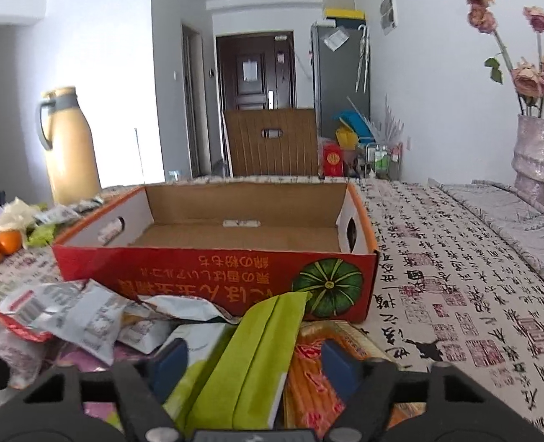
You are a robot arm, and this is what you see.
> How far is the surface at (295,280) located from the surface at (109,156)? Report lengths in m.
3.1
> need distance the surface at (136,103) to the surface at (388,293)
Report lengths in m.
3.0
> Now find how far the surface at (138,153) is from the surface at (212,137). Report lengths in m.
1.7
> Estimate depth: the surface at (212,137). Report lengths in m.
4.4
> What is the distance between the camera and the surface at (388,293)? Report lengths in m.
0.3
